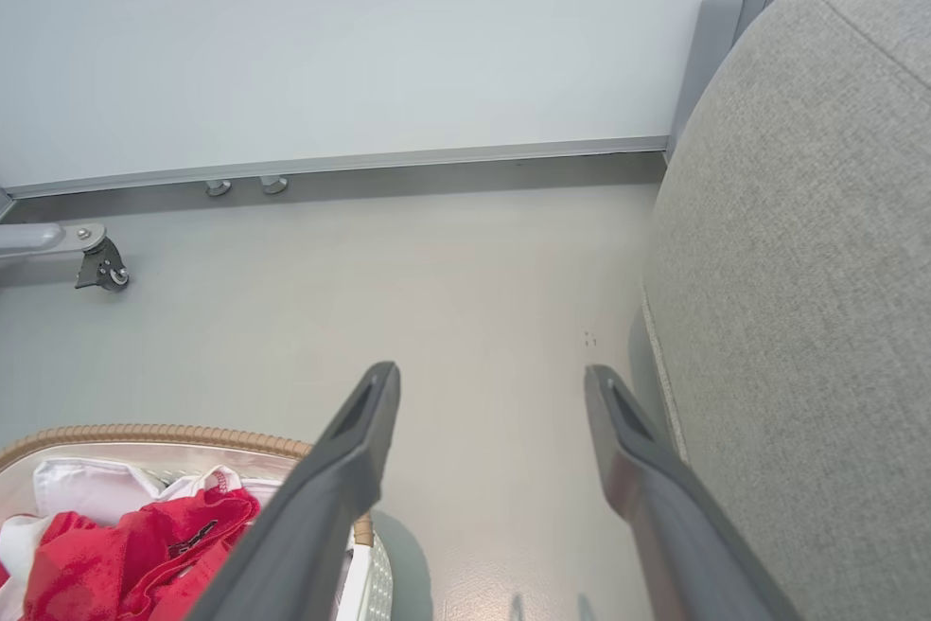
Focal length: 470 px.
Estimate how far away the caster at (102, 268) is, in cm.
59.2
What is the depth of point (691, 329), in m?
0.271
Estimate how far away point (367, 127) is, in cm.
56.2
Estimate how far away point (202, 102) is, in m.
0.540
